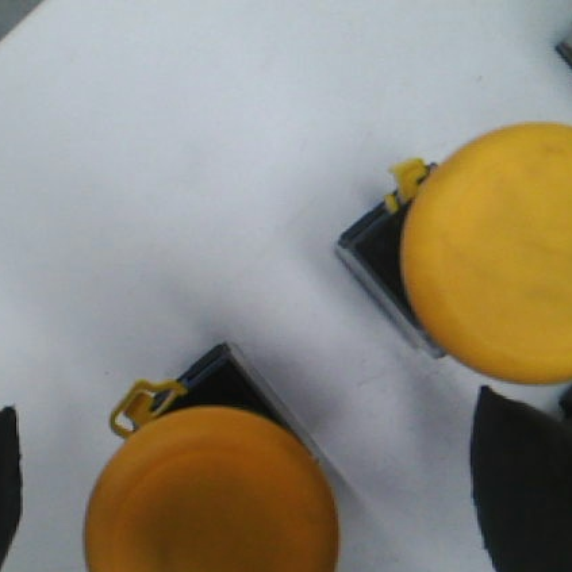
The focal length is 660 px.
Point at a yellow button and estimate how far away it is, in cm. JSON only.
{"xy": [536, 250], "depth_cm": 9.4}
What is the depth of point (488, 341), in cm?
9.5
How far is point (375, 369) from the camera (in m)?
0.169
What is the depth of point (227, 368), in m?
0.145
